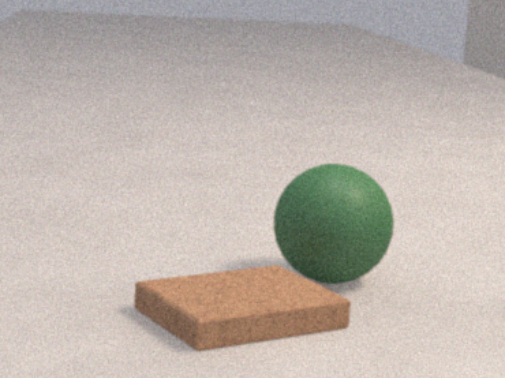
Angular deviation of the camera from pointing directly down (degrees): 78
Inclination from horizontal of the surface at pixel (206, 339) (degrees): 90
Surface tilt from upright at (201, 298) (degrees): 90
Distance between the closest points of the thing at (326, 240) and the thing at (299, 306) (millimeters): 7
